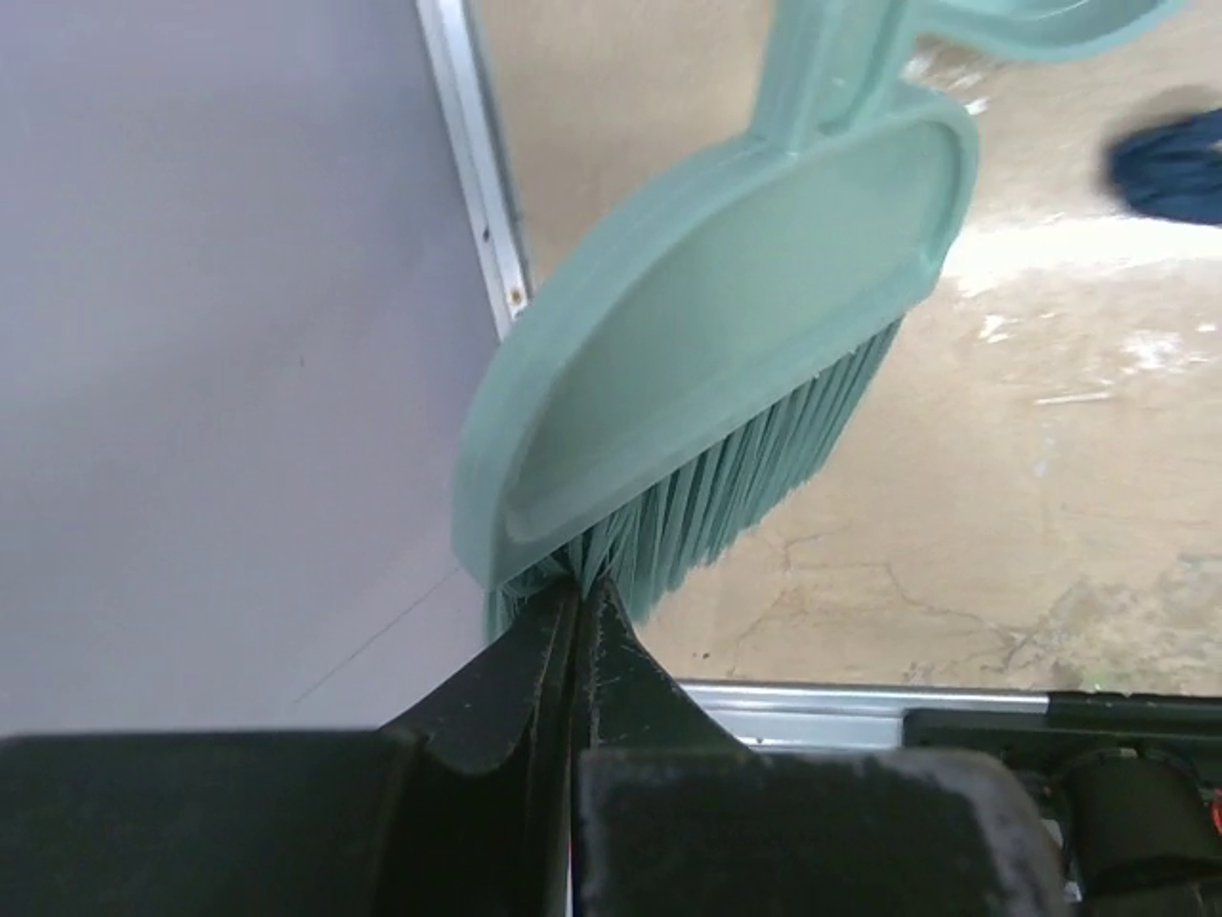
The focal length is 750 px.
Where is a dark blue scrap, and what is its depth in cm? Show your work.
Pixel: (1165, 170)
Edges: (1164, 127), (1164, 218)
Apparent size = 218 - 127 = 91 px
Real size ≈ 2.7 cm
Depth = focal length · real size / apparent size = 750 · 2.7 / 91 = 22.3 cm
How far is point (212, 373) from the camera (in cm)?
19.4
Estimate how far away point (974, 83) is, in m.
0.240
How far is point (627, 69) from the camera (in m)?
0.259
